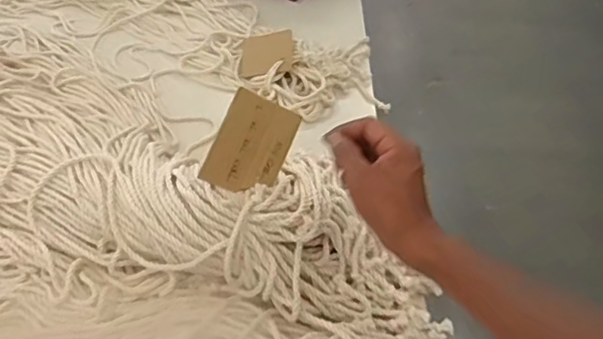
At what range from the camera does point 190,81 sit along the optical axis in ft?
2.956

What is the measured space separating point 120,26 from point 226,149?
532 millimetres

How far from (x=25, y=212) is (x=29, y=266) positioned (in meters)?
0.067

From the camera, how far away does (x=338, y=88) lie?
921mm

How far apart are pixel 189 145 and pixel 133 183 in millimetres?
180

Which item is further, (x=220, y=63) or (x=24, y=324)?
(x=220, y=63)

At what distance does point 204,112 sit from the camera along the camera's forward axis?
852mm

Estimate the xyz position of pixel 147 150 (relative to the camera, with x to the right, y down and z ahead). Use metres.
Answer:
(-0.196, -0.024, 0.666)

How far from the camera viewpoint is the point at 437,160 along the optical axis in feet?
7.108

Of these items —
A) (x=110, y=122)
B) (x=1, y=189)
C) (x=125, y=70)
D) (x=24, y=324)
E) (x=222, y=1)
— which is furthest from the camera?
(x=222, y=1)

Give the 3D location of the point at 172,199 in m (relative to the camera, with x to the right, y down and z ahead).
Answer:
(-0.145, 0.033, 0.593)

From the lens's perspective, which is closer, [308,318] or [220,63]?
[308,318]

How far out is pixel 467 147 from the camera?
2.098 meters

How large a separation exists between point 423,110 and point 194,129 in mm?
1550

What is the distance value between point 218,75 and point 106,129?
9.14 inches

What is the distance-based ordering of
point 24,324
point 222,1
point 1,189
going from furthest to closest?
point 222,1, point 1,189, point 24,324

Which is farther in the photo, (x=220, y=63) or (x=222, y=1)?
(x=222, y=1)

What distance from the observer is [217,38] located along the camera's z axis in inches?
38.23

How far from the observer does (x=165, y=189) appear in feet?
1.970

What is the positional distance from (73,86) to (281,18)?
470 millimetres

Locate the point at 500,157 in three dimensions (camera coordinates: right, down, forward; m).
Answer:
(0.715, -0.049, 2.028)

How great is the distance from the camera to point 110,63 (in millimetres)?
909

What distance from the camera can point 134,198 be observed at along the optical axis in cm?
61.5
